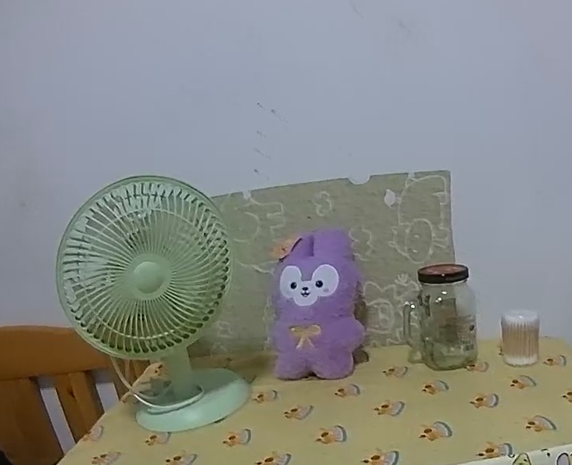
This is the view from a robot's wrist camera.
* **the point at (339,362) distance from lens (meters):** 0.660
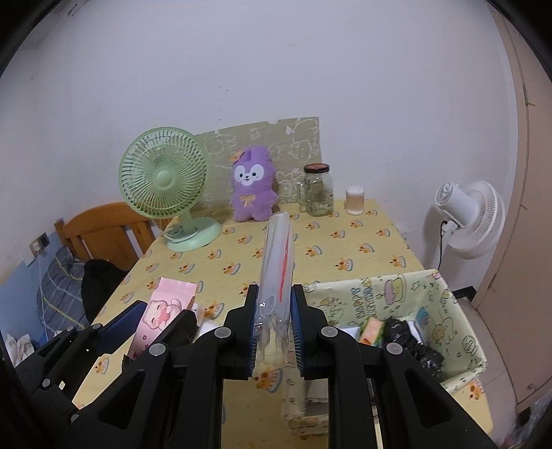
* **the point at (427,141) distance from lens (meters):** 0.541
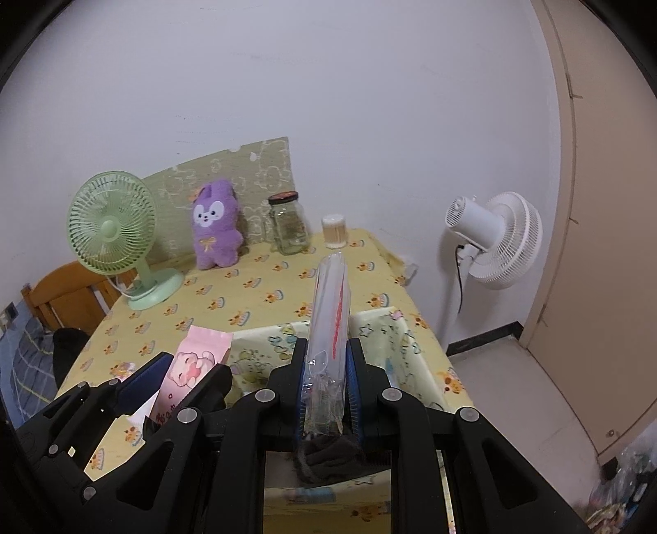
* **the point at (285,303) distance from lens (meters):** 0.431
